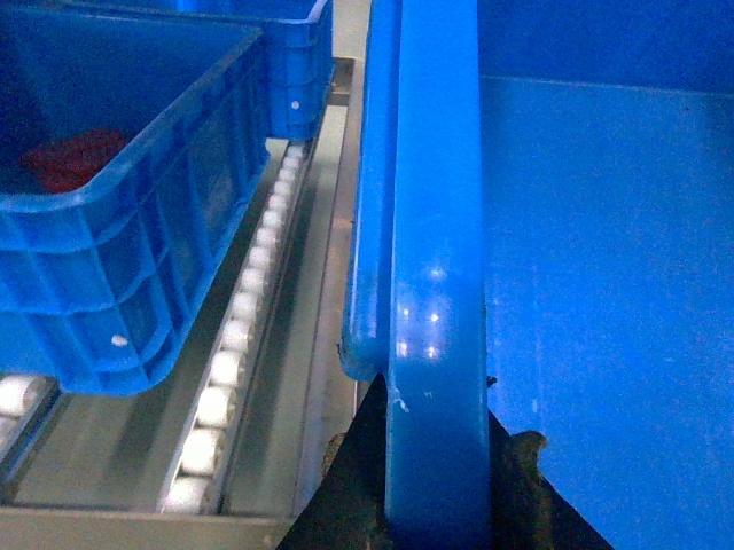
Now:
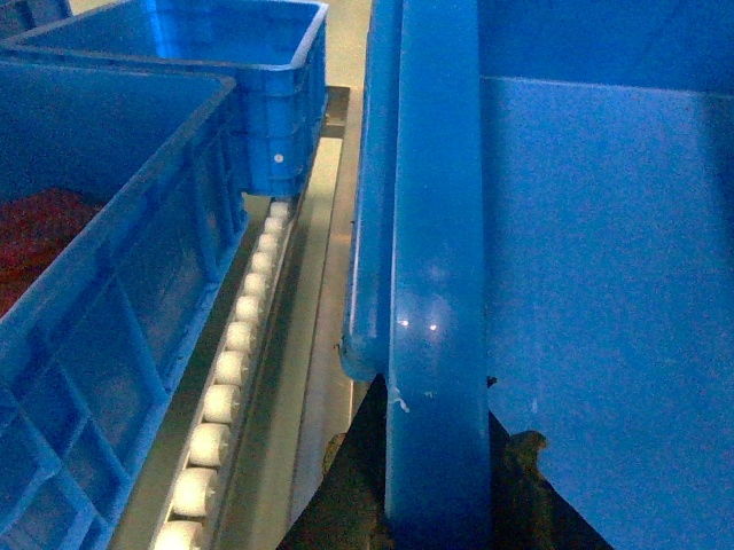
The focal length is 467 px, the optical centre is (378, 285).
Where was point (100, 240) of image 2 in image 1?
[176, 114]
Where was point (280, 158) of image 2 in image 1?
[296, 105]
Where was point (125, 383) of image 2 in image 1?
[185, 241]
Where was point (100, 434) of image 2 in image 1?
[172, 266]
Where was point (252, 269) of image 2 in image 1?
[273, 194]
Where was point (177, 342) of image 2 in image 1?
[216, 233]
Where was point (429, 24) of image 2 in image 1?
moved
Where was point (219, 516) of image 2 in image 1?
[256, 354]
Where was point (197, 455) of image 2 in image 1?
[237, 312]
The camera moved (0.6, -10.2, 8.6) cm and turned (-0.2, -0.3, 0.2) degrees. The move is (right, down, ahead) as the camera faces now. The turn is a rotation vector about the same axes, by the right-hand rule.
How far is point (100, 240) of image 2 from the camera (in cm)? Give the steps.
Match in image 1: (176, 114)
Lens distortion: small
With the camera's turn undone = (176, 114) rotated by (0.2, 0.3, -0.2) degrees = (178, 113)
Shift in y = 113 - 240 = -127 px
Pixels from centre = 113 - 285 = -172 px
Depth = (focal length × move down - pixels from centre × move ahead) / shift = (467 × (-10.2) - (-172) × 8.6) / (-127) = (-4763.4 - (-1479.2)) / (-127) = -3284.2 / (-127) = 25.9 cm
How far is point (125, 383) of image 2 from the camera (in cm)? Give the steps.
Match in image 1: (185, 241)
Lens distortion: small
With the camera's turn undone = (185, 241) rotated by (0.2, 0.3, -0.2) degrees = (188, 240)
Shift in y = 240 - 383 = -143 px
Pixels from centre = 240 - 285 = -45 px
Depth = (focal length × move down - pixels from centre × move ahead) / shift = (467 × (-10.2) - (-45) × 8.6) / (-143) = (-4763.4 - (-387)) / (-143) = -4376.4 / (-143) = 30.6 cm
